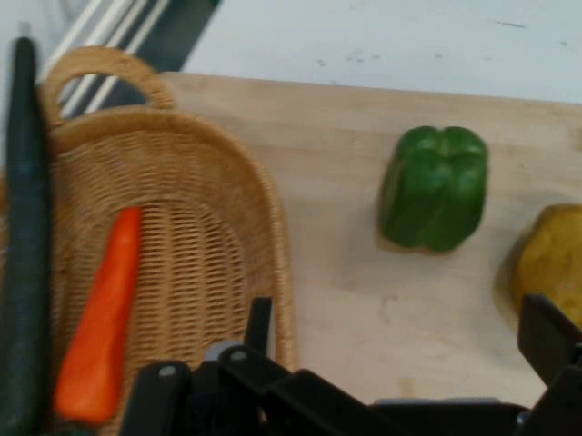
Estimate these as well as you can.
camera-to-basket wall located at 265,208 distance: 39.5 cm
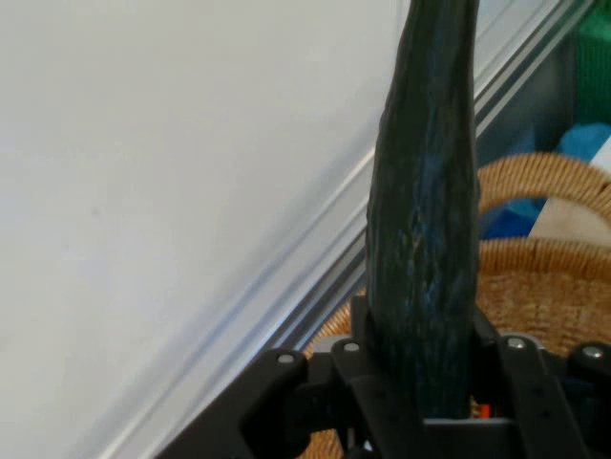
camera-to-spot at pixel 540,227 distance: 41.2 cm
